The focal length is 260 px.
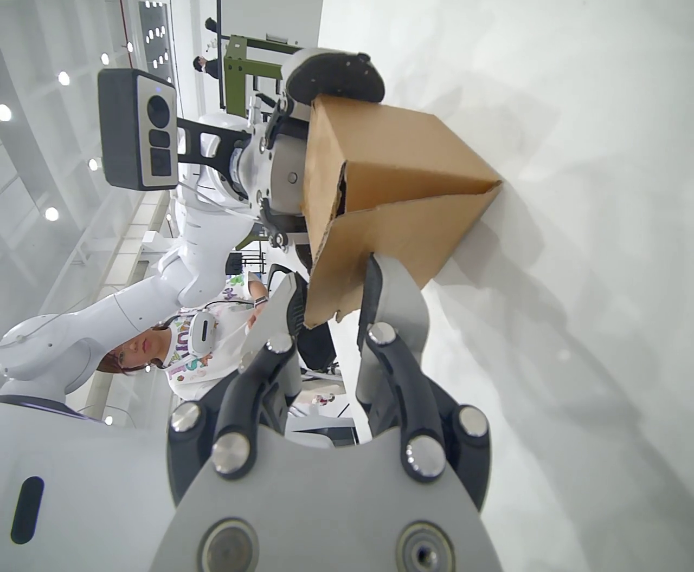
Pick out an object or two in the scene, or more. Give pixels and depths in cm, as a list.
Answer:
- carton (401,162): 11.0 cm

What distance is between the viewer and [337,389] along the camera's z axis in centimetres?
111.4

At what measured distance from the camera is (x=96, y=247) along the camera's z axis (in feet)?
14.982

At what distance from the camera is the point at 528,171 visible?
0.110 metres

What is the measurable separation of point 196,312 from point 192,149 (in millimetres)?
846

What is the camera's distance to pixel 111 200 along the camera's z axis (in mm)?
4810

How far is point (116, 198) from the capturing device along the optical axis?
4.964 metres

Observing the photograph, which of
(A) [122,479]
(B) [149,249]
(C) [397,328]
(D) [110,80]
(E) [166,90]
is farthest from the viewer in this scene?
(B) [149,249]

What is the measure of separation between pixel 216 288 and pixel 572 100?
53.8cm

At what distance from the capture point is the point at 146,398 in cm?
399.1

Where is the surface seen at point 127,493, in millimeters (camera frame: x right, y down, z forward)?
(-289, 300, 308)

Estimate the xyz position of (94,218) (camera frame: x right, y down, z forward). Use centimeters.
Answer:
(-457.3, -95.5, 449.2)

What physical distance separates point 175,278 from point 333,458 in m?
0.518

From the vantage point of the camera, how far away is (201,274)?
1.518 ft

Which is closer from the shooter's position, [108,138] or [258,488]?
[258,488]

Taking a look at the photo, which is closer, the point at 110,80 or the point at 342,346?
the point at 110,80

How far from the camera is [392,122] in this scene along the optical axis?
13.9 cm

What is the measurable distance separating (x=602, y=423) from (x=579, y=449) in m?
0.017
